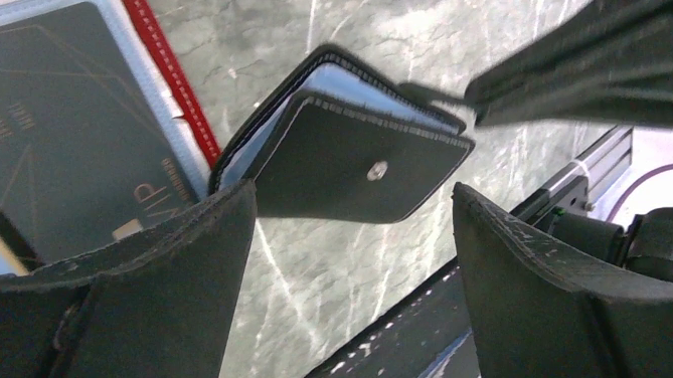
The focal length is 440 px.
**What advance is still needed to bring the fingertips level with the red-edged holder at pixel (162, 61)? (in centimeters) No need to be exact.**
4 centimeters.

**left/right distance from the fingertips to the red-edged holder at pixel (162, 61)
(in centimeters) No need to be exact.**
Left: 7 centimeters.

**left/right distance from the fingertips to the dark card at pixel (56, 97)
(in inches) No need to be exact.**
Left: 4 inches.

